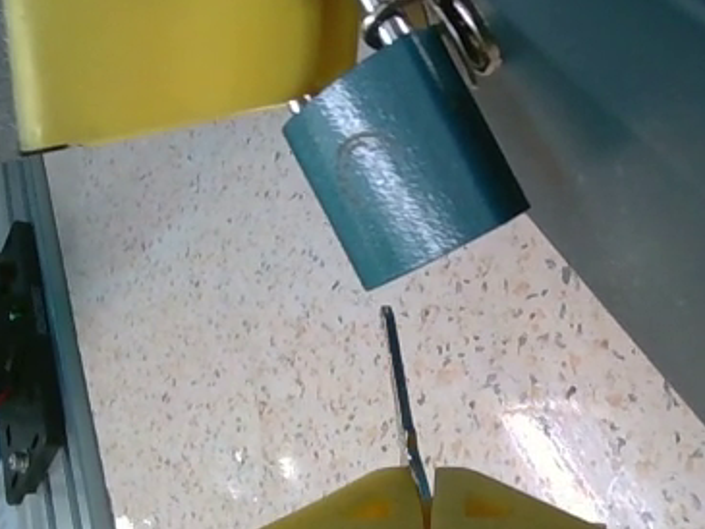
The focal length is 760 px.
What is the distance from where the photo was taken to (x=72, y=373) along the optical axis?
45.3 cm

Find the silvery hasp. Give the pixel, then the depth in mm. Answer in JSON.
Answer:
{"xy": [451, 27], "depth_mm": 77}

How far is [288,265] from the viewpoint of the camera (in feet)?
0.955

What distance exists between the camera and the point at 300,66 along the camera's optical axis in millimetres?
92

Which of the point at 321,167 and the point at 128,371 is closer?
the point at 321,167

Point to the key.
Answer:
(404, 398)

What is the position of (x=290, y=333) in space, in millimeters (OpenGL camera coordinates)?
(-22, -25, -282)

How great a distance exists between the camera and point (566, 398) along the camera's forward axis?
18.3cm

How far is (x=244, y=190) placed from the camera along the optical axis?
0.329 m

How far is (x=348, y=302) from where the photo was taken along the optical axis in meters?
0.258

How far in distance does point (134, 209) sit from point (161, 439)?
0.135 m

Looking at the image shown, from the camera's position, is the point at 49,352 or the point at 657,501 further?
the point at 49,352

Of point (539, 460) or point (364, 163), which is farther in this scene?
point (539, 460)

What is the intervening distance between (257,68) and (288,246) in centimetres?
20.3

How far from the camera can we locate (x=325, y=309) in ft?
0.881

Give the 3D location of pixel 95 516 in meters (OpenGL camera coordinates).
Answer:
(-0.127, -0.125, -0.393)

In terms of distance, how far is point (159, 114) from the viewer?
0.307 ft

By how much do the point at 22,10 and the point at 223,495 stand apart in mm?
245

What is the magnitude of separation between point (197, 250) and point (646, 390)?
23.4 cm

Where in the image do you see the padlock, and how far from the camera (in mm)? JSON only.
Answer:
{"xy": [406, 176], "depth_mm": 83}
